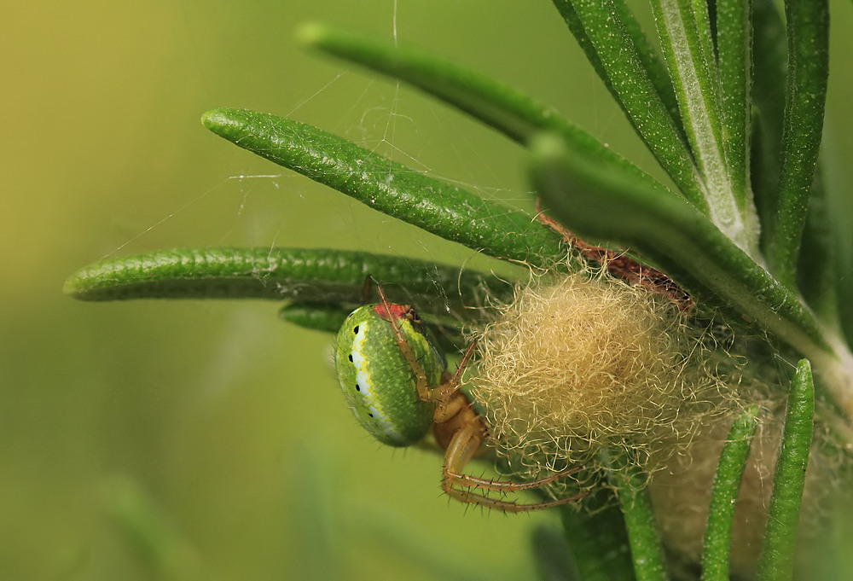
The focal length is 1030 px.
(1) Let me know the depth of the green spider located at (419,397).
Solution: 4 cm
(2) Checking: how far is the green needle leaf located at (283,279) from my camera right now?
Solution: 3 cm
